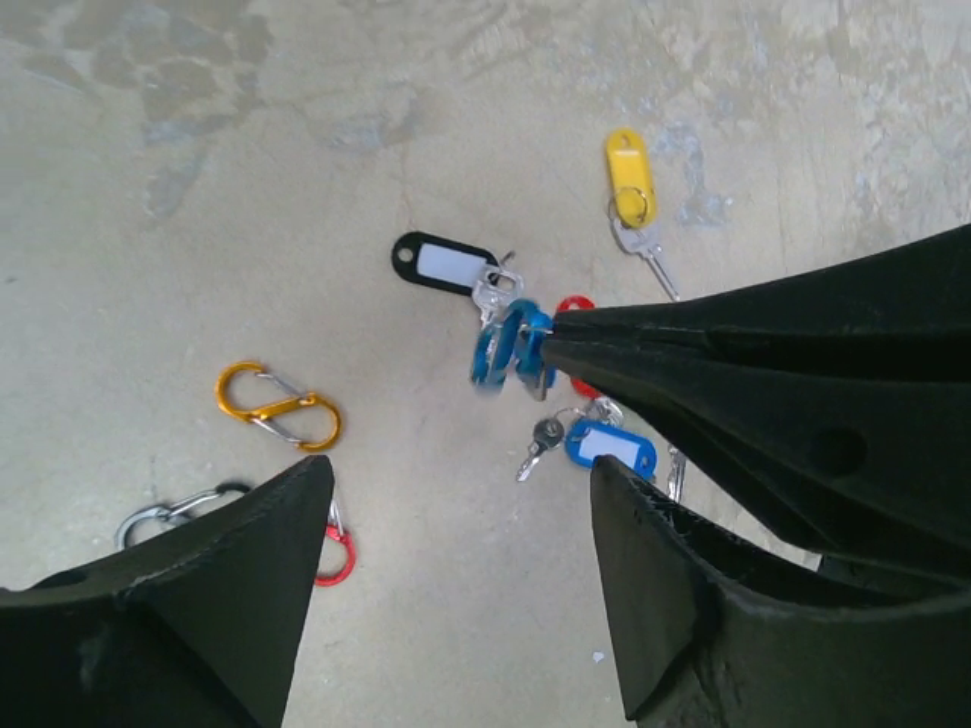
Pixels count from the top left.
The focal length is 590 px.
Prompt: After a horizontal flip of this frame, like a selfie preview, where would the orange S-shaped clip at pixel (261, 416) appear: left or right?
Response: Right.

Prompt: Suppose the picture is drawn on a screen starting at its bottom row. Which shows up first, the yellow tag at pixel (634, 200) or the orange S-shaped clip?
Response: The orange S-shaped clip.

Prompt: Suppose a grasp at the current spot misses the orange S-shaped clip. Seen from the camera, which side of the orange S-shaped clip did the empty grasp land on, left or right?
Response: Right.

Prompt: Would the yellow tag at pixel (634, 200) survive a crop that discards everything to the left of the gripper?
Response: Yes.

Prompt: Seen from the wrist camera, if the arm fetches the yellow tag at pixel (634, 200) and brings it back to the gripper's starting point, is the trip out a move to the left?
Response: No.

